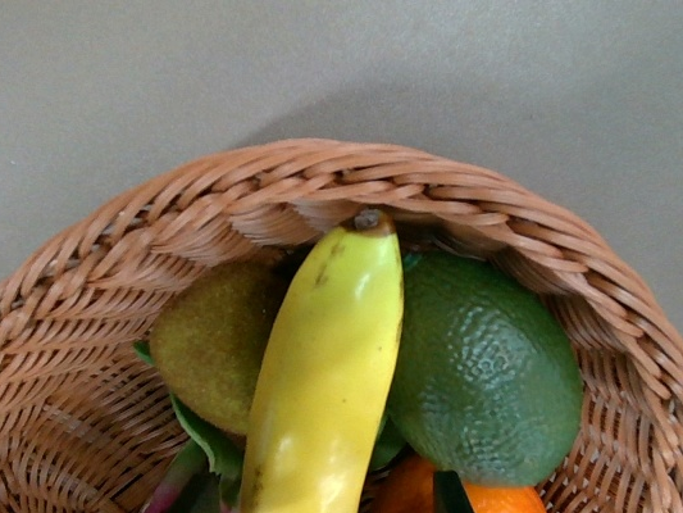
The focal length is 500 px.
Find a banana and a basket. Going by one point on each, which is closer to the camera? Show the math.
Banana: at (324, 377), depth ≈ 13.1 cm
Basket: at (63, 432), depth ≈ 23.3 cm
Depths: 13.1 < 23.3
Closer: banana
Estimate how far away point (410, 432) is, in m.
0.16
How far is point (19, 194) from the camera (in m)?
0.20
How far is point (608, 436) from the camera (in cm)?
18.0
